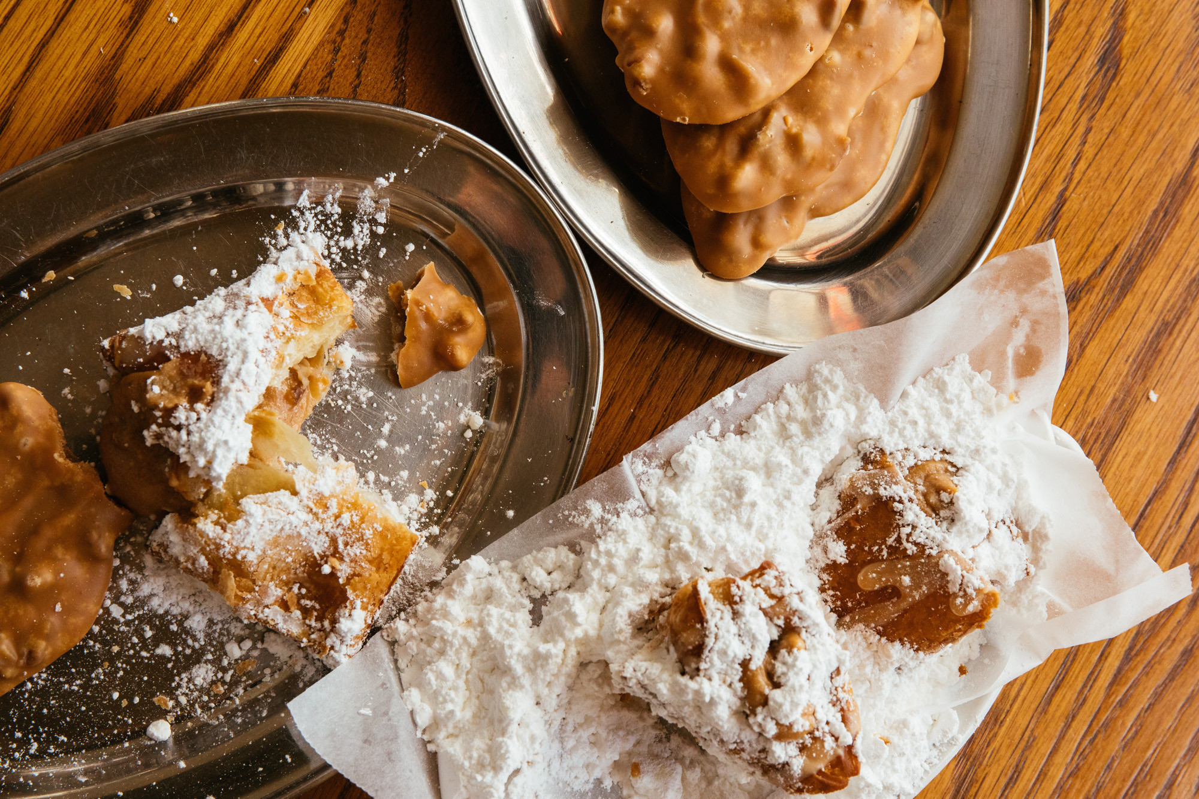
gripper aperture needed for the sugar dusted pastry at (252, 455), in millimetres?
about 64 mm

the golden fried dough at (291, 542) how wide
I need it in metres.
about 0.051 m

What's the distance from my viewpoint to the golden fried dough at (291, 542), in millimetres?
about 258 mm

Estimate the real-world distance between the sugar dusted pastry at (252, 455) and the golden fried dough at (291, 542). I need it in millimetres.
about 26 mm

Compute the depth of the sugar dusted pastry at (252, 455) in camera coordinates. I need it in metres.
about 0.257 m

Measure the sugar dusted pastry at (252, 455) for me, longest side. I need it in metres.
about 0.105 m

